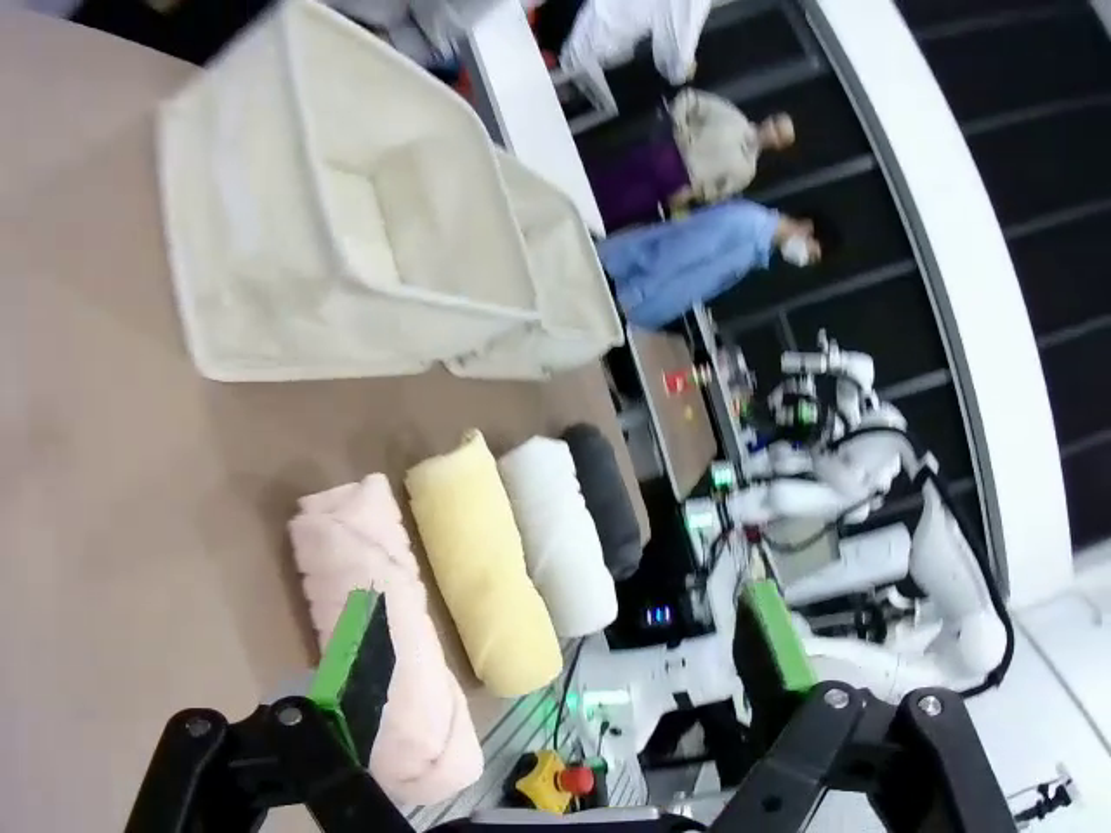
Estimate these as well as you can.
How far back from the lens is the pale pink terry-cloth roll?
It's roughly 0.352 meters from the lens.

Quick check: width of the yellow towel at 457,493?
Close to 0.075 meters.

What is the true 3D distance from the dark grey towel at 611,511 to the pale pink terry-cloth roll at 349,537?
Close to 0.494 meters.

Can you tell how far the yellow towel at 457,493 is from the camera?
The yellow towel at 457,493 sits about 0.489 meters away.

